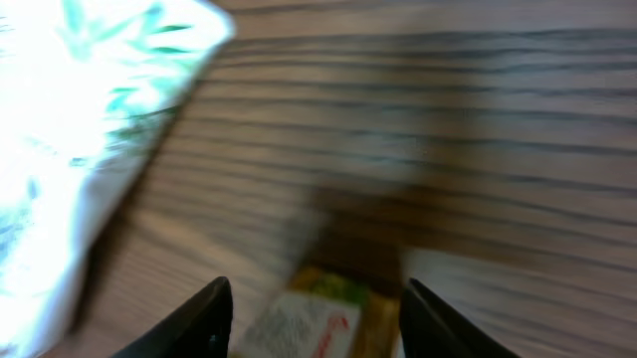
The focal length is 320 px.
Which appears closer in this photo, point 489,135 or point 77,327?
point 489,135

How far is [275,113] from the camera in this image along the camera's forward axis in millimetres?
121

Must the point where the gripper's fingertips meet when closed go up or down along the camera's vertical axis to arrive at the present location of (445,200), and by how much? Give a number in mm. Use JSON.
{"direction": "up", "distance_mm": 27}

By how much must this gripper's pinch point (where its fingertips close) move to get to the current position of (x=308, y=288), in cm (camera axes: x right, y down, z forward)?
(-0.3, 0.6, 2.3)

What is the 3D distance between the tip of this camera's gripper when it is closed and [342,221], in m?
0.034

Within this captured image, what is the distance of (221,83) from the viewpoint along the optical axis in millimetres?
126

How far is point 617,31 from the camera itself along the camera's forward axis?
85 millimetres

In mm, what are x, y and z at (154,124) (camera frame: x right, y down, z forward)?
(-63, -21, 127)

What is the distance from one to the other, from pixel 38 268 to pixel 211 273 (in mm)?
66

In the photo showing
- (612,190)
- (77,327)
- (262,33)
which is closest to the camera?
(612,190)

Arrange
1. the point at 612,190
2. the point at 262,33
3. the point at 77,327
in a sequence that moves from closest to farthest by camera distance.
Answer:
the point at 612,190 → the point at 262,33 → the point at 77,327

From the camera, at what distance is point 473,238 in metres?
0.107

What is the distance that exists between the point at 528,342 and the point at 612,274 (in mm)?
34

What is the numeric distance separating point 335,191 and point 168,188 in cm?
7.8

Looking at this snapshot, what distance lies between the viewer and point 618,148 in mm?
90

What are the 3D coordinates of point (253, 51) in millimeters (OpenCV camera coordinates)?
(-23, -47, 119)

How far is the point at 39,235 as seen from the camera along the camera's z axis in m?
0.121

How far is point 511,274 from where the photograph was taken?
0.346 feet

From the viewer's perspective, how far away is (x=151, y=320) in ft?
0.543

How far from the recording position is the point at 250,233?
13.5 centimetres

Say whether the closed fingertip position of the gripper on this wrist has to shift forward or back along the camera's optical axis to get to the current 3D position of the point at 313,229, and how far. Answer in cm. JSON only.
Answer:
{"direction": "forward", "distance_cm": 3.1}

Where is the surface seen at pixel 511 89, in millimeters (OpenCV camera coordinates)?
(58, -26, 96)

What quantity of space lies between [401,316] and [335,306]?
0.021 m

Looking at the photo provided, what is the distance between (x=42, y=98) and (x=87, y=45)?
0.083 feet

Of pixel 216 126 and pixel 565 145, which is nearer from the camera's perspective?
pixel 565 145

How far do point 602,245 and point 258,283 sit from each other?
0.398 ft

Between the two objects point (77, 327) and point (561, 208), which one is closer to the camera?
point (561, 208)
